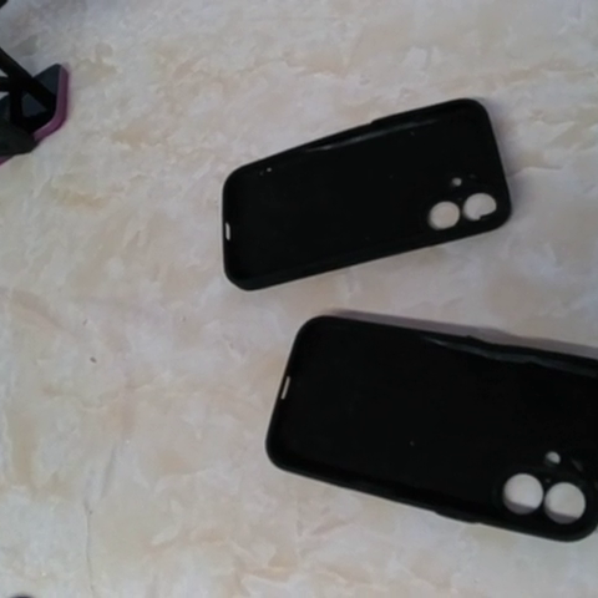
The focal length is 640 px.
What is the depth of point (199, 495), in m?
0.307
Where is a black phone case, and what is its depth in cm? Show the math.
Position in the image: (343, 199)
Opposite edges: (223, 228), (500, 158)
Size in pixels = sqrt((500 - 223)**2 + (228 - 158)**2) = 286 px
Actual size ~ 15.3 cm
Distance = focal length * actual size / size in pixels = 640 * 15.3 / 286 = 34.2 cm
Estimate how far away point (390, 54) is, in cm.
35.8
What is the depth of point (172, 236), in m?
0.372
